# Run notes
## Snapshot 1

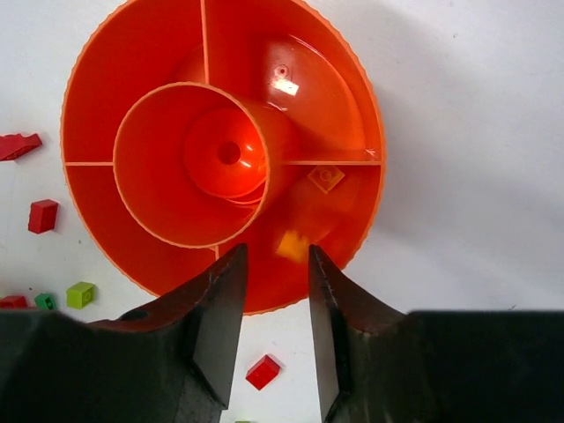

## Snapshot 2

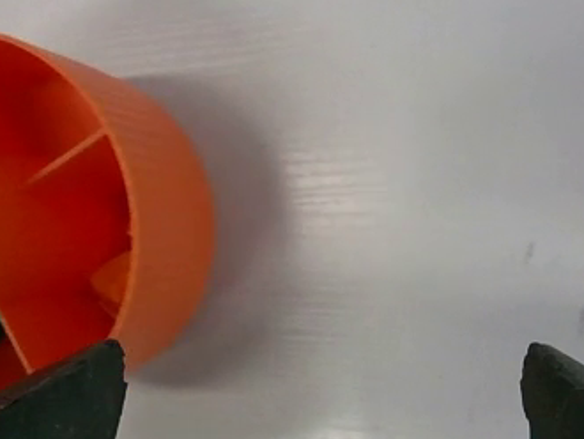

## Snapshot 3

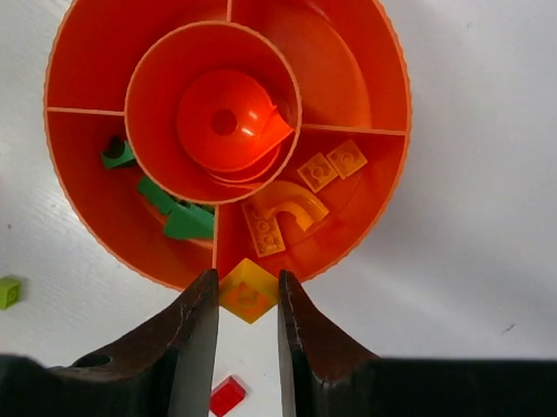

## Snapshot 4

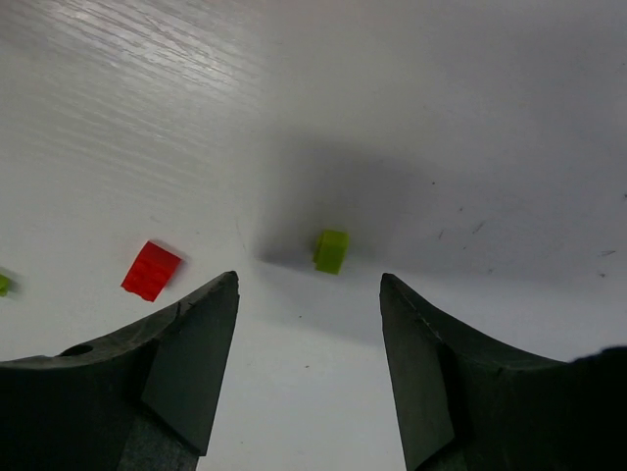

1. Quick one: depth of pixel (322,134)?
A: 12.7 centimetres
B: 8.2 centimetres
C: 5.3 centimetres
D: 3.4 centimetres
A
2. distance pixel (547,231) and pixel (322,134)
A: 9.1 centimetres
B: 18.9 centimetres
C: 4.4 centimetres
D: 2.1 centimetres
A
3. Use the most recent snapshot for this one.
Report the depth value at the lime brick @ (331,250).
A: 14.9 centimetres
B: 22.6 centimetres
A
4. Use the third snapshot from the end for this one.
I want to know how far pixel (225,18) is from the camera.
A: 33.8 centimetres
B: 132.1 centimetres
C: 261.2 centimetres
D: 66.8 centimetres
A
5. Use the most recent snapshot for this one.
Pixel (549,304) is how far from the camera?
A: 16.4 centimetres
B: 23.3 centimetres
A
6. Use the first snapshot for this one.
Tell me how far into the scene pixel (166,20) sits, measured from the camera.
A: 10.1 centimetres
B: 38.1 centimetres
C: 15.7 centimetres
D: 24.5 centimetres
C
